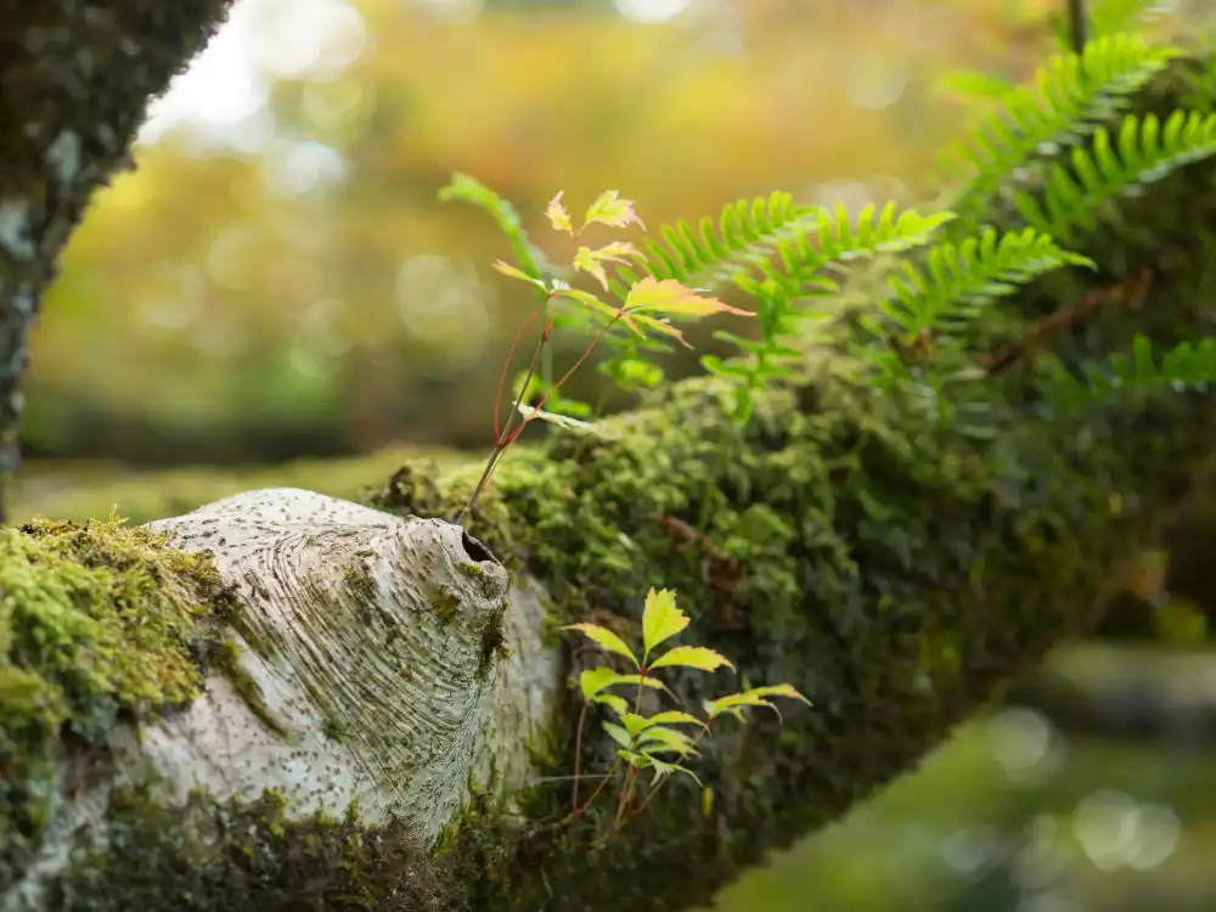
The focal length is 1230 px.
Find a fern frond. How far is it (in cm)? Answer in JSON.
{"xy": [778, 245], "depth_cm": 56.9}
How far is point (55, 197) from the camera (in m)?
0.376
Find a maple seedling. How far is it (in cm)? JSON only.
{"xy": [553, 294], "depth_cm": 44.6}
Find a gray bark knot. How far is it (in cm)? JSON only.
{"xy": [344, 656], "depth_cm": 42.2}
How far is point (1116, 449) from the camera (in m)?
0.705
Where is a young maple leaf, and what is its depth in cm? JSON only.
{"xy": [674, 299], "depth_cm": 45.3}
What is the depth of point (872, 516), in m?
0.620
